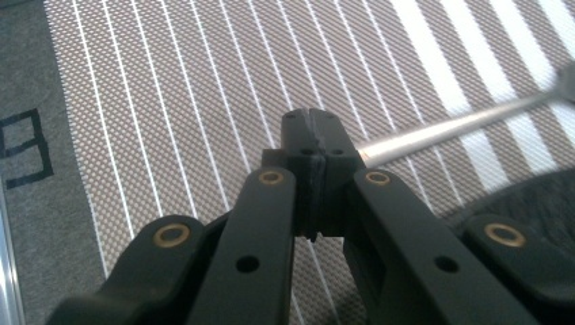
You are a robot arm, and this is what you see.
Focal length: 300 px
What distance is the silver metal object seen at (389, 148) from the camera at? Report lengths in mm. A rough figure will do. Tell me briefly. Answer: Roughly 123 mm.
